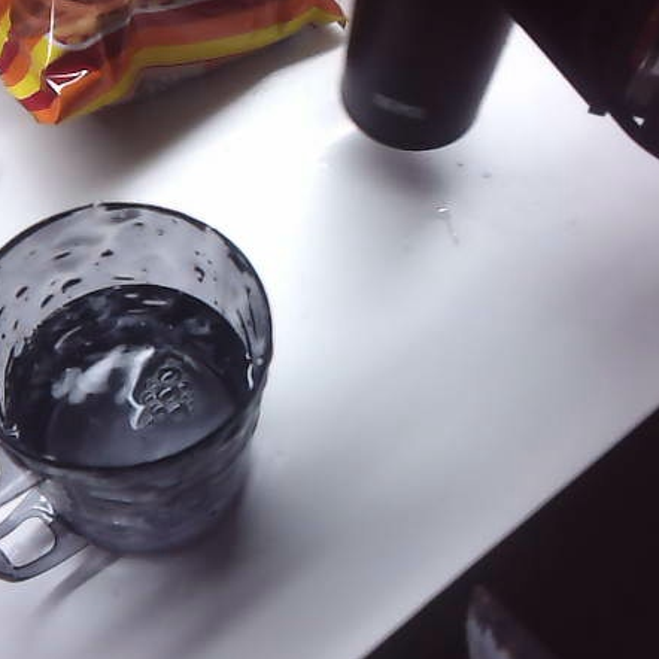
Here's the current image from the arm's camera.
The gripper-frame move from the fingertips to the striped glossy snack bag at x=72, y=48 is 70 mm left, 51 mm up and 228 mm forward.
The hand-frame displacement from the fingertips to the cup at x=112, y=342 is 42 mm left, 26 mm down and 127 mm forward.
